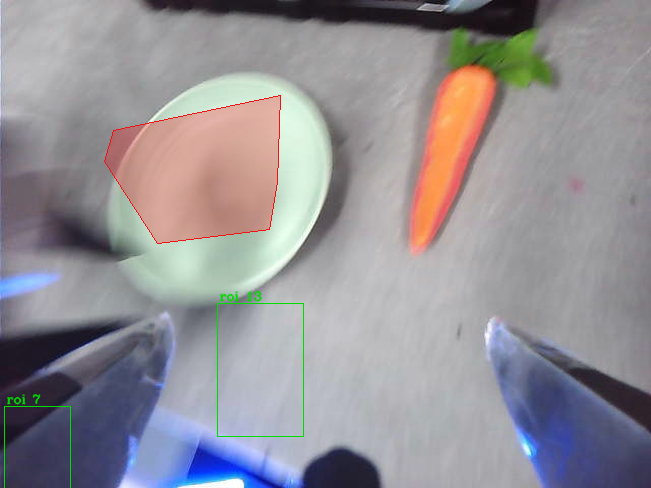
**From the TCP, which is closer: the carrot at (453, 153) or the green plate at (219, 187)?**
the carrot

